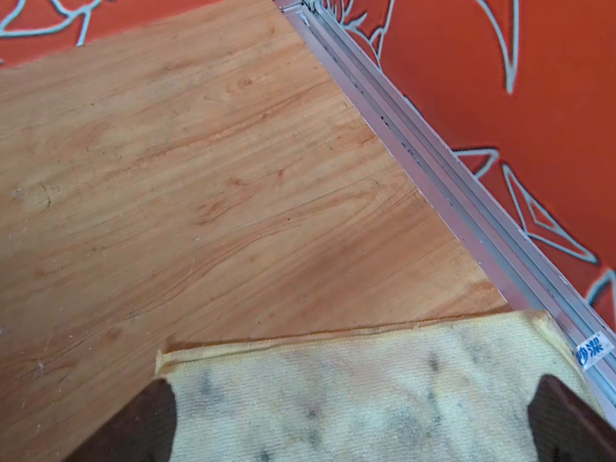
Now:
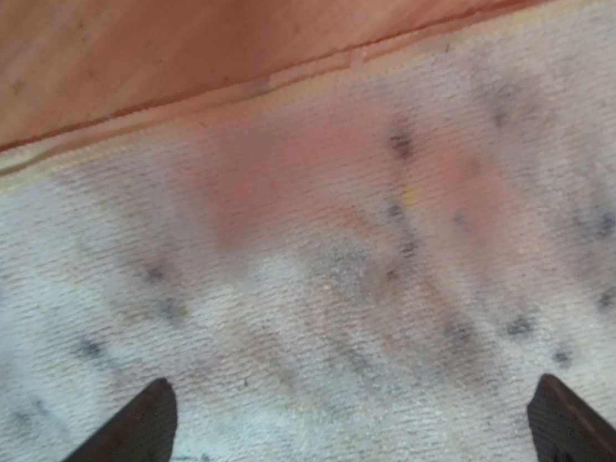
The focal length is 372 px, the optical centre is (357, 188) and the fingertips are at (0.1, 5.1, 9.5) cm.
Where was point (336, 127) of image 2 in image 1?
[406, 352]
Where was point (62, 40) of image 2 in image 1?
[296, 300]
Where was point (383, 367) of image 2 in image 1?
out of view
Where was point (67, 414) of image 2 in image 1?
out of view
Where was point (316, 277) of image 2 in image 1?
[390, 429]
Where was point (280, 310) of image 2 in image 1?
[371, 447]
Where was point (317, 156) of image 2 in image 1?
[397, 364]
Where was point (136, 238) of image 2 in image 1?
[308, 392]
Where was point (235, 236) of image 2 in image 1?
[357, 396]
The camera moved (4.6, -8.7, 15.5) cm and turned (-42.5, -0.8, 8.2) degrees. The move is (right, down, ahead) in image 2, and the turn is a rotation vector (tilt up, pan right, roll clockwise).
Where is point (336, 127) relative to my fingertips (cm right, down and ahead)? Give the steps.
In image 1: (406, 352)
Lens distortion: small
With the camera's turn undone = (406, 352) rotated by (42.5, 0.8, -8.2) degrees = (412, 54)
Shift in x = 412 − 336 = 76 px
Pixels from centre = 412 − 357 = 55 px
Depth = (focal length × move right − pixels from centre × move ahead) ÷ shift = (372 × 4.6 − 55 × 15.5) ÷ 76 = (1711.2 − 852.5) ÷ 76 = 858.7 ÷ 76 = 11.3 cm
Right of the camera ≈ -0.6 cm
Down from the camera ≈ -1.7 cm
From the fingertips = (right, down, depth) − fingertips = (-0.6, -1.7, 11.3) − (0.1, 5.1, 9.5) = (-0.7, -6.8, 1.8) cm
Would the fingertips close on that exact spot? no
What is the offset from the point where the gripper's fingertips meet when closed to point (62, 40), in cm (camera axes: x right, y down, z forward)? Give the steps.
In image 1: (296, 300)
Lens distortion: small
With the camera's turn undone = (296, 300) rotated by (42.5, 0.8, -8.2) degrees = (294, 18)
Shift in x = 294 − 62 = 232 px
Pixels from centre = 294 − 357 = -63 px
Depth = (focal length × move right − pixels from centre × move ahead) ÷ shift = (372 × 4.6 − (-63) × 15.5) ÷ 232 = (1711.2 − (-976.5)) ÷ 232 = 2687.7 ÷ 232 = 11.6 cm
Right of the camera ≈ -9.2 cm
Down from the camera ≈ -4.3 cm
From the fingertips = (right, down, depth) − fingertips = (-9.2, -4.3, 11.6) − (0.1, 5.1, 9.5) = (-9.3, -9.4, 2.1) cm
Would the fingertips close on that exact spot? no
